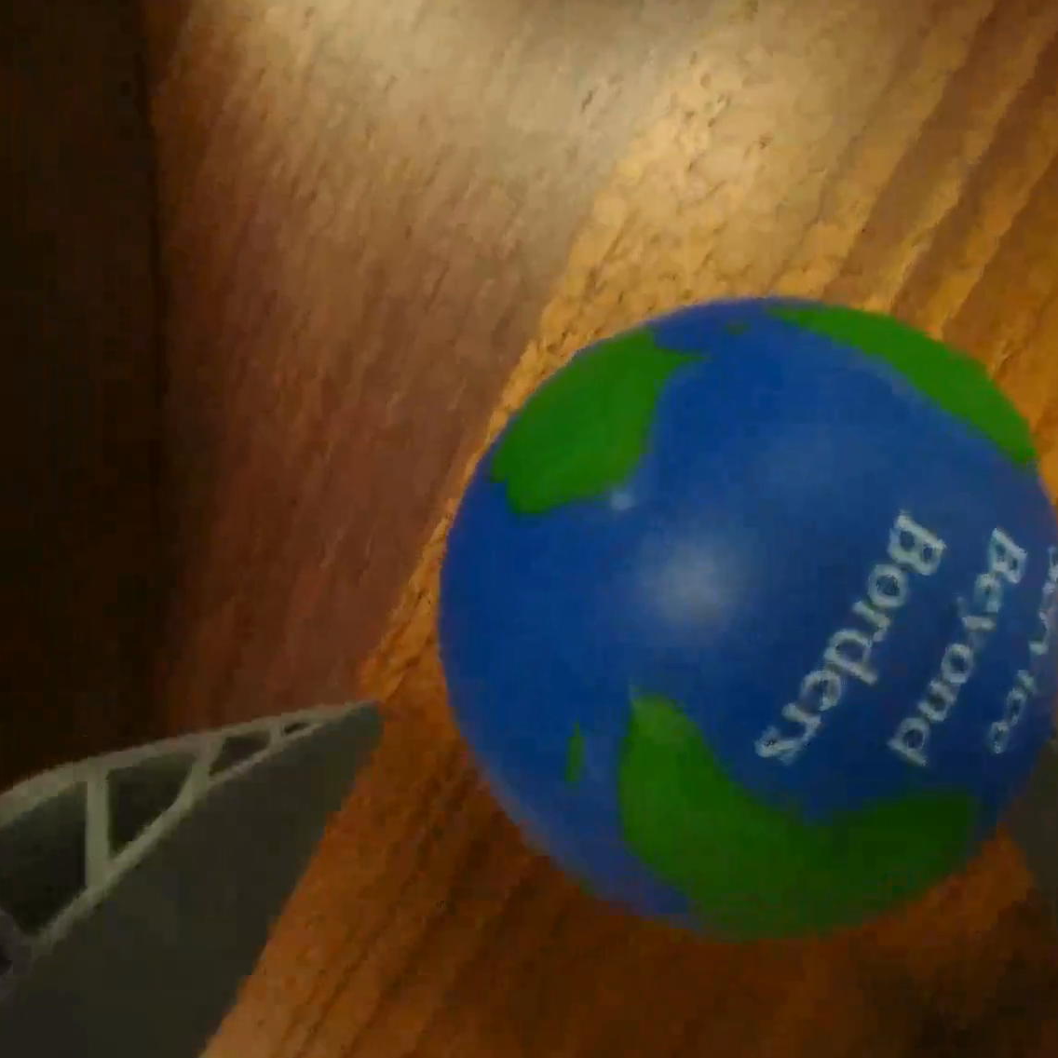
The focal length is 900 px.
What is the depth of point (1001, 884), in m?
0.135
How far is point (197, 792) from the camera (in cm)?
7.8
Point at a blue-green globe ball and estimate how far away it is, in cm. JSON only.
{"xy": [755, 613], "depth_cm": 6.6}
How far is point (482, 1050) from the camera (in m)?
0.145
